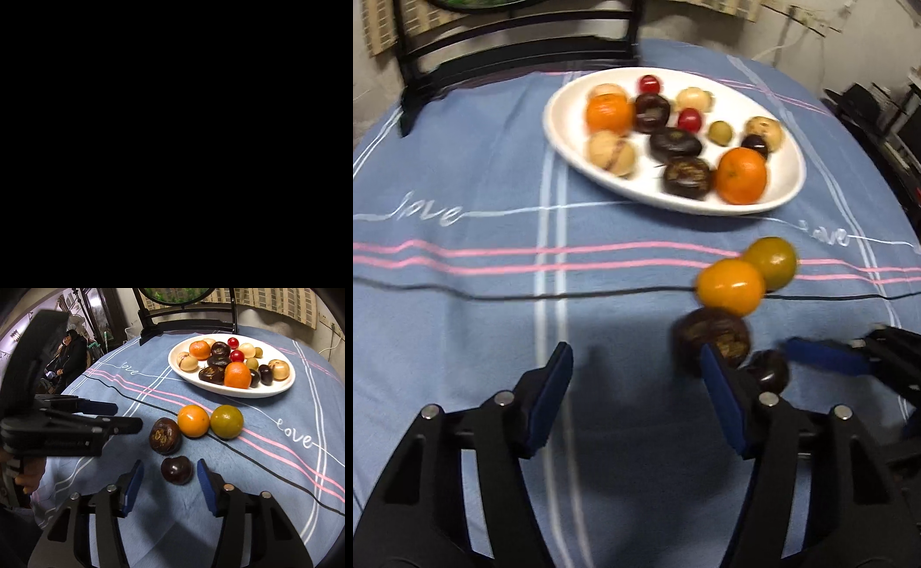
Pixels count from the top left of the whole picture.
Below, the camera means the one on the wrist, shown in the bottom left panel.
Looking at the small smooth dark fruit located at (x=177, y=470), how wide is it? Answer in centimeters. 3.1 cm.
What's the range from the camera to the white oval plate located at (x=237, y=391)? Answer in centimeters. 14.3 cm.
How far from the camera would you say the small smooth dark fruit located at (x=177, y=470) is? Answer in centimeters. 12.0 cm.
